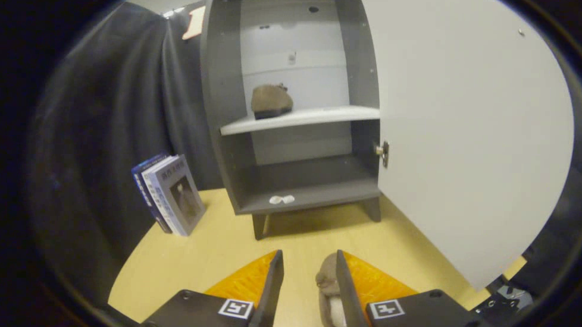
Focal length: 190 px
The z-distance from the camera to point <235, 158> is 0.450m.
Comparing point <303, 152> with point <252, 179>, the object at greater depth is point <303, 152>.
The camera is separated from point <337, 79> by 0.592m.
